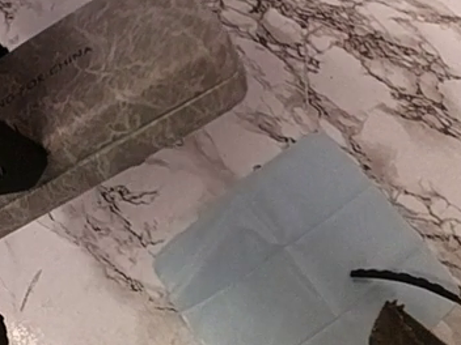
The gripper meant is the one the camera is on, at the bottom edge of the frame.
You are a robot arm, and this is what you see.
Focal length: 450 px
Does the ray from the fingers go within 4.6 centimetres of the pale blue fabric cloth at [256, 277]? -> No
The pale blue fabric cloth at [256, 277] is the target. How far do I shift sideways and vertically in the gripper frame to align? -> Right: 3.8 centimetres, down: 9.5 centimetres
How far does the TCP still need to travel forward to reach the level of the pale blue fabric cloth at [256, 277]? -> 11.0 centimetres
